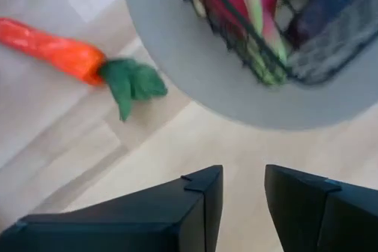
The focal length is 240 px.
> Side of the carrot at x=55, y=48 with respect to the end effector: left or right?
left
> how far do the fingers have to go forward to get to the carrot at x=55, y=48
Use cm.
15.2 cm
